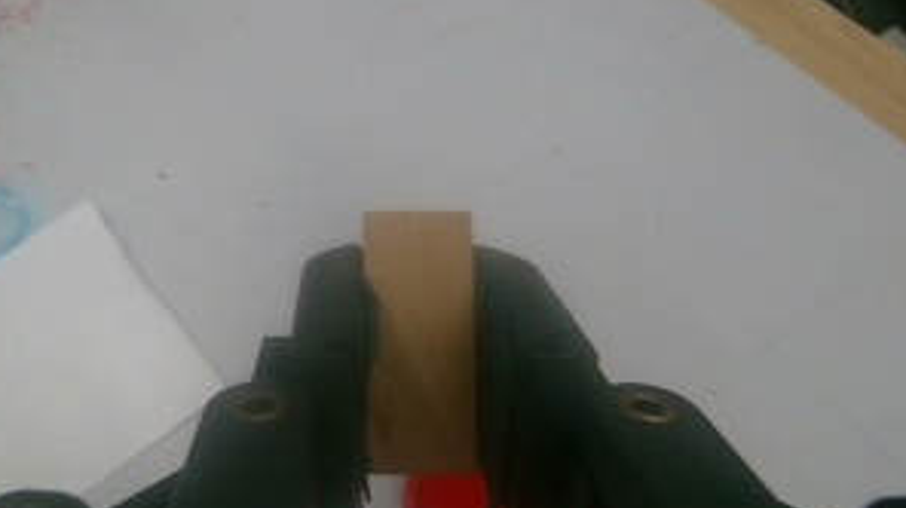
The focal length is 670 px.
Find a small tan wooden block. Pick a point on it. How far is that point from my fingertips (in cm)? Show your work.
Where the fingertips would meet: at (412, 323), depth ≈ 11.2 cm
Small tan wooden block: at (417, 246), depth ≈ 10.1 cm
Forward = object depth - fingertip depth = 10.1 - 11.2 = -1.1 cm
Right of the fingertips ≈ 0.0 cm
Down from the fingertips ≈ -1.2 cm
Straight-line distance = sqrt(forward^2 + right^2 + down^2) = sqrt((-1.1)^2 + 0.0^2 + (-1.2)^2) = 1.6 cm
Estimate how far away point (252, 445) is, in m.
0.067
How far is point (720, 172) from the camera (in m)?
0.304
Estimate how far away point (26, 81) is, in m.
0.306
